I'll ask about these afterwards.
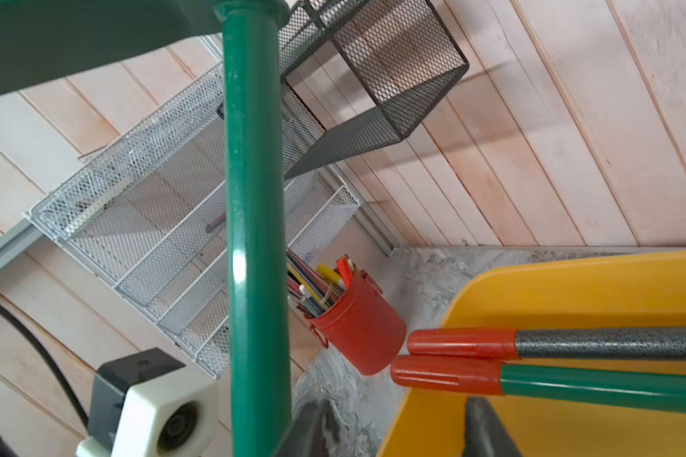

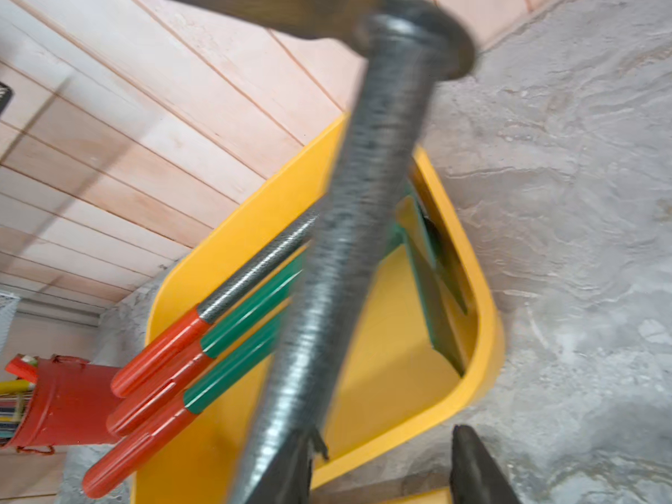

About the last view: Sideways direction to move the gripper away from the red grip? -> right
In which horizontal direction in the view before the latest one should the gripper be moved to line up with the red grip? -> right
